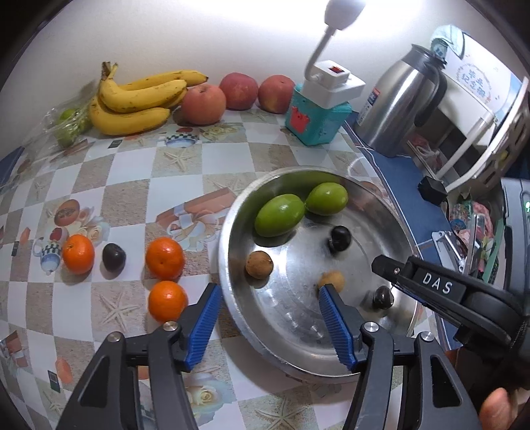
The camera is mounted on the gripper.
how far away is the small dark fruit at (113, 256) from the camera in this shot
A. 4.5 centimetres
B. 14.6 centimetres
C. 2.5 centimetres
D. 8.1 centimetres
B

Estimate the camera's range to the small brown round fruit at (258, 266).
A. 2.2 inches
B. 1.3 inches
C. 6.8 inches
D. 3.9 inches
C

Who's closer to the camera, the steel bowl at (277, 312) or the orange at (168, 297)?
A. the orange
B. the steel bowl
A

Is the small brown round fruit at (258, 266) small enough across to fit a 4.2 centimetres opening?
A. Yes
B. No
A

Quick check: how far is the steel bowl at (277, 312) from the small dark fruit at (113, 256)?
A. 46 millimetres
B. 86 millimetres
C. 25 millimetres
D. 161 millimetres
D

